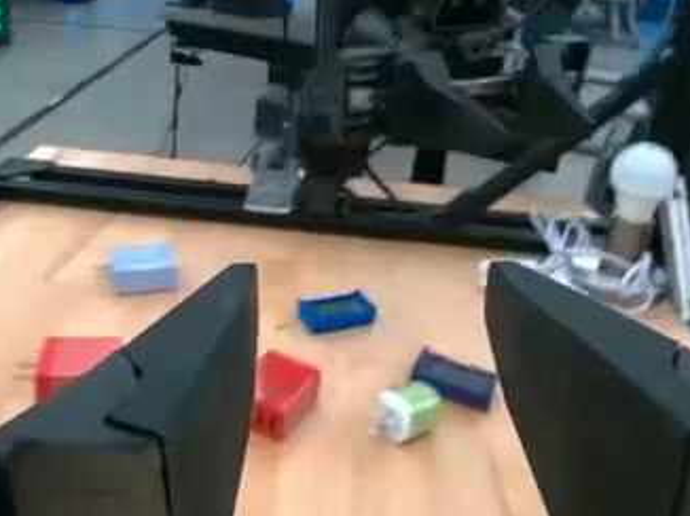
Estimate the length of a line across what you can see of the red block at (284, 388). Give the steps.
Physical span: about 5.5 cm
Edges: (269, 435), (294, 360)
Apparent span = sqrt((294 - 269)^2 + (435 - 360)^2) = 79 px
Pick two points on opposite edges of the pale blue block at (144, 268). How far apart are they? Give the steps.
Physical span: about 5.8 cm
Edges: (111, 268), (176, 268)
Apparent span = 176 - 111 = 65 px
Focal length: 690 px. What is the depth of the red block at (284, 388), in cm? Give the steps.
Depth = focal length * physical span / apparent span = 690 * 5.5 / 79 = 48.0 cm
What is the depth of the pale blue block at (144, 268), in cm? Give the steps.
Depth = focal length * physical span / apparent span = 690 * 5.8 / 65 = 61.6 cm
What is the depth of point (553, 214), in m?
0.767
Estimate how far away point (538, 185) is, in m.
0.983
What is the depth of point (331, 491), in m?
0.428
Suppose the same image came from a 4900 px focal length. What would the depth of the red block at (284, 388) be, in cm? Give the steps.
Depth = focal length * physical span / apparent span = 4900 * 5.5 / 79 = 341.1 cm
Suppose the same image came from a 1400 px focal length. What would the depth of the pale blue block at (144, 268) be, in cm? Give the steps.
Depth = focal length * physical span / apparent span = 1400 * 5.8 / 65 = 124.9 cm
